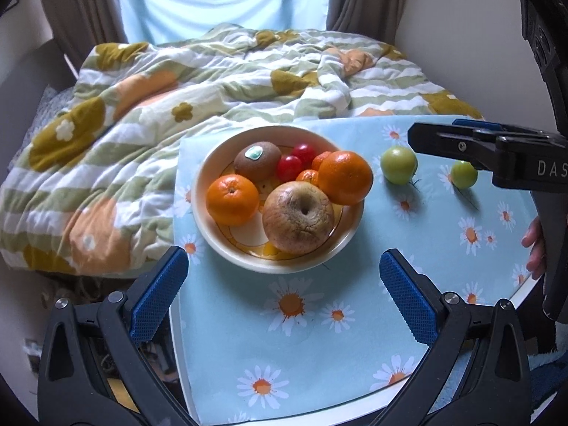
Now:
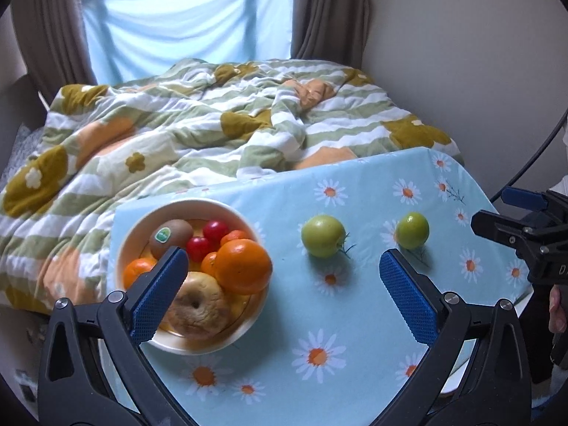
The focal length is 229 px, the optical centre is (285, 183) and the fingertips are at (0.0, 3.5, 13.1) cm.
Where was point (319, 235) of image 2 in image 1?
[399, 161]
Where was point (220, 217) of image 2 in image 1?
[308, 141]
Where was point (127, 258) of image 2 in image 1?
[207, 179]
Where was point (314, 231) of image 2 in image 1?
[394, 158]
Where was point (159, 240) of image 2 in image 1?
[251, 158]
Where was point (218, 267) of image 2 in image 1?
[325, 175]
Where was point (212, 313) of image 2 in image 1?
[324, 217]
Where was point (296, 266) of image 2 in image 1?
[375, 191]
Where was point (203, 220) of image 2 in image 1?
[286, 147]
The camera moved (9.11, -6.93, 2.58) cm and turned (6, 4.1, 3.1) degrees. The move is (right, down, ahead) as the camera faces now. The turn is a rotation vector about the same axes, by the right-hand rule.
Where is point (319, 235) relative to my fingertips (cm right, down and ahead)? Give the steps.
Same point in image 1: (399, 161)
Lens distortion: too large to triangulate
Depth ≈ 25.9 cm
Right of the camera ≈ 4.0 cm
Down from the camera ≈ 6.0 cm
Offset = (right, down, depth) - fingertips = (4.0, 6.0, 25.9) - (0.0, 3.5, 13.1) = (4.0, 2.5, 12.8) cm
Between the fingers? no
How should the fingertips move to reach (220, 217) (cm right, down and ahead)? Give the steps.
Same point in image 1: (308, 141)
Lens distortion: small
Without the rotation = (308, 141) rotated by (-6, -4.1, -3.1) degrees = (290, 165)
Parallax in x = 290 - 220 = 70 px
Pixels from centre = 290 - 285 = 5 px
Depth = (focal length × move right - pixels from centre × move ahead) / parallax = (229 × 9.11 - 5 × 2.58) / 70 = (2086.19 - 12.9) / 70 = 2073.29 / 70 = 29.6 cm
Right of the camera ≈ -8.6 cm
Down from the camera ≈ 4.5 cm
Offset = (right, down, depth) - fingertips = (-8.6, 4.5, 29.6) - (0.0, 3.5, 13.1) = (-8.6, 1.0, 16.5) cm
Between the fingers? no
